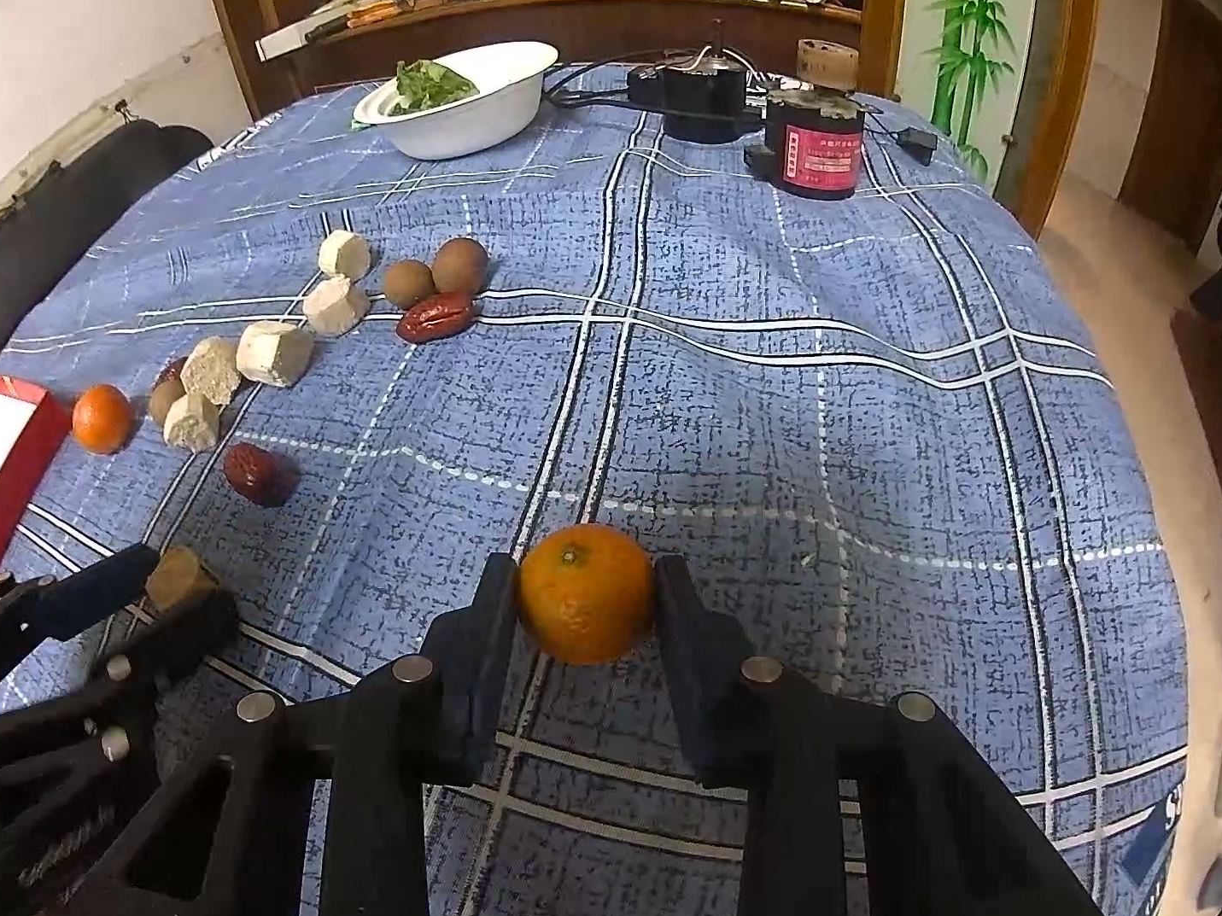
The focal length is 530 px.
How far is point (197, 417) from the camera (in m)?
0.168
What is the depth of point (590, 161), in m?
0.281
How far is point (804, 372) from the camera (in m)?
0.165
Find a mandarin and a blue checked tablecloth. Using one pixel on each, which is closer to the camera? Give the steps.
Mandarin: pixel (585, 592), depth: about 10.6 cm
Blue checked tablecloth: pixel (846, 419), depth: about 15.2 cm
Compare the depths: 10.6 < 15.2
Answer: mandarin
